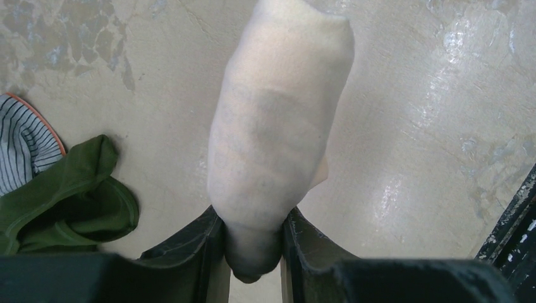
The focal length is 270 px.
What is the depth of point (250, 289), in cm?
29.9
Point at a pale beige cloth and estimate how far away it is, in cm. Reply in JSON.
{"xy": [287, 71], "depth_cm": 9.5}
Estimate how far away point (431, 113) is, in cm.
22.9
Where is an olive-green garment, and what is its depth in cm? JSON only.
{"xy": [71, 211], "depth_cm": 27.5}
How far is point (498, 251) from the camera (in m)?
0.242
